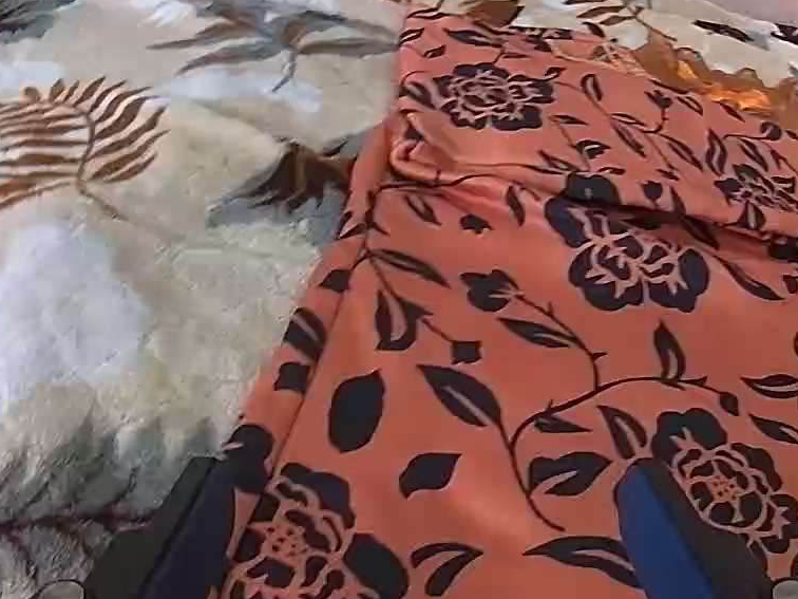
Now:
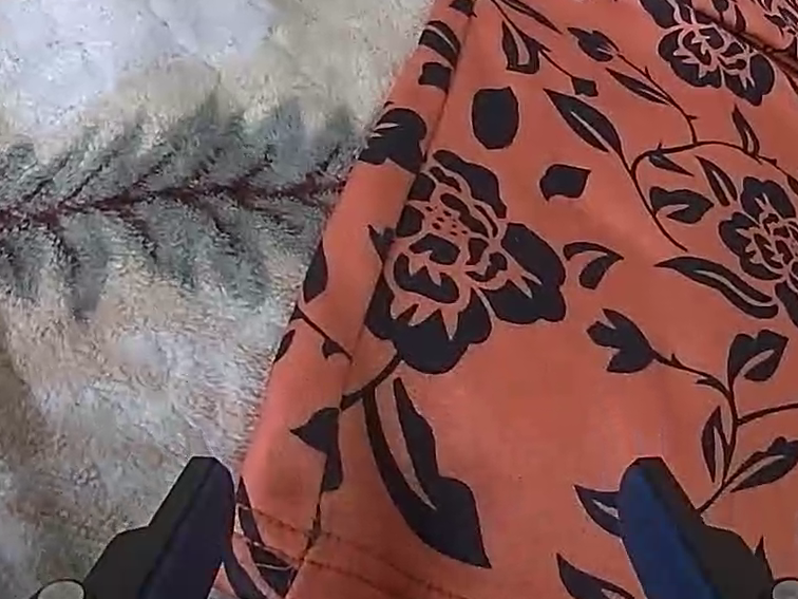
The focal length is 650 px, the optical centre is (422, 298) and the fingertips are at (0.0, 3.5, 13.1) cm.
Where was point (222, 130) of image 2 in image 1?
[94, 455]
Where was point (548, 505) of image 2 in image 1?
out of view
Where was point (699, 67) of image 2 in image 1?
[616, 284]
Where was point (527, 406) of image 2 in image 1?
out of view
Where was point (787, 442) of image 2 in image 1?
out of view
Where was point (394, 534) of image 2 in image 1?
out of view
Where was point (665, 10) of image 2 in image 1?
[573, 226]
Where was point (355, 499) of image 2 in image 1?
out of view
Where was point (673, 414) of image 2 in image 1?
out of view
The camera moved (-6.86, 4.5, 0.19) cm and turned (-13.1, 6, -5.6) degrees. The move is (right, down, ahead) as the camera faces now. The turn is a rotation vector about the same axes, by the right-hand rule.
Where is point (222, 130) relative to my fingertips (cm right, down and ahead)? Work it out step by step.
Match in image 1: (94, 455)
Lens distortion: too large to triangulate
Depth ≈ 17.5 cm
Right of the camera ≈ -5.7 cm
Down from the camera ≈ -4.8 cm
From the fingertips = (right, down, depth) - fingertips = (-5.7, -4.8, 17.5) - (0.0, 3.5, 13.1) = (-5.7, -8.3, 4.4) cm
Is that point where the fingertips would close? no
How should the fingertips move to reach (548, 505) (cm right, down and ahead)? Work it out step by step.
Match in image 1: out of view, so can't triangulate
Depth ≈ 15.3 cm
Right of the camera ≈ 3.1 cm
Down from the camera ≈ 5.1 cm
From the fingertips = (right, down, depth) - fingertips = (3.1, 5.1, 15.3) - (0.0, 3.5, 13.1) = (3.1, 1.6, 2.2) cm
Is that point where the fingertips would close? no
